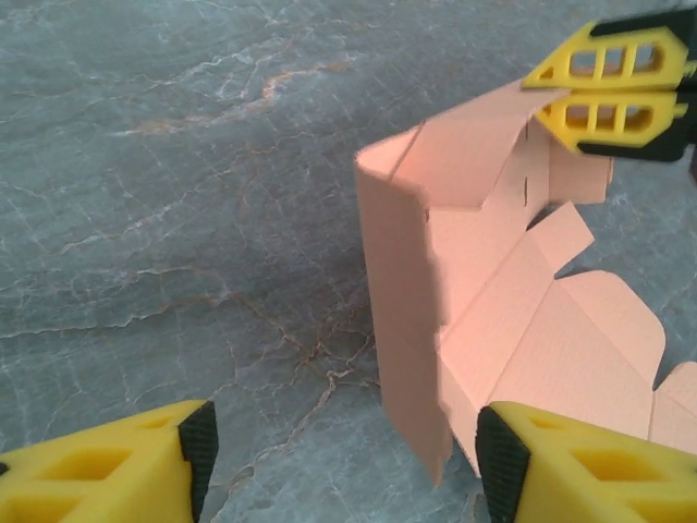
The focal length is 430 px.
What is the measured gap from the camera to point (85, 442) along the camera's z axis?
71 millimetres

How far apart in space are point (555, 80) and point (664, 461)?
0.168m

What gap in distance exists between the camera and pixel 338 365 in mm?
216

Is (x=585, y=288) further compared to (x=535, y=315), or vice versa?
(x=585, y=288)

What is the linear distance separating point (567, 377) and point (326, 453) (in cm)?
16.2

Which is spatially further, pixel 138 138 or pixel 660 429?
pixel 660 429

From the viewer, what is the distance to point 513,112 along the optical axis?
6.33 inches

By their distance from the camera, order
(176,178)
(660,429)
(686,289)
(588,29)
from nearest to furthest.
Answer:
(588,29) → (176,178) → (660,429) → (686,289)

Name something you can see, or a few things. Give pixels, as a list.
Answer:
- panel (408, 328)

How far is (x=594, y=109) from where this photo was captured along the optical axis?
179 mm

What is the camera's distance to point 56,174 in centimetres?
20.2

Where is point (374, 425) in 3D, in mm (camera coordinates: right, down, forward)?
(15, 80, 210)

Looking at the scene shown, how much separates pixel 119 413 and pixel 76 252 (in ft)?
0.245

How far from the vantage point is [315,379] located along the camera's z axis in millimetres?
209

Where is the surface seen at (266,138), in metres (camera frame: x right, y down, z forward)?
(-0.046, -0.074, 0.257)

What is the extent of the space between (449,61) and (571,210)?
0.527ft

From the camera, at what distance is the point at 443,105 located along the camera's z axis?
334mm

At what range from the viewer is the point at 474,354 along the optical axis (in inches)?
9.38
